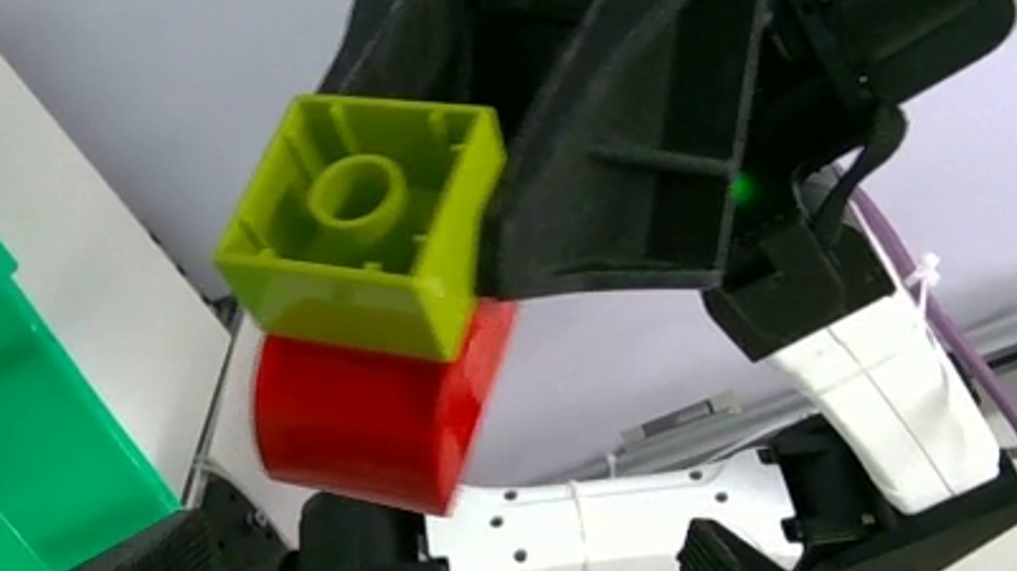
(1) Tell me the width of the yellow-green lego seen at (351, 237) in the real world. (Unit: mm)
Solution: Looks like 33 millimetres.
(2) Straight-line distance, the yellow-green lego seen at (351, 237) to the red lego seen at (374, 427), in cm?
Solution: I'd say 2.7 centimetres.
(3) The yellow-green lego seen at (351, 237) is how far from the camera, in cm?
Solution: Maybe 13.4 centimetres.
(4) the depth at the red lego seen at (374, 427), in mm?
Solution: 143 millimetres from the camera.
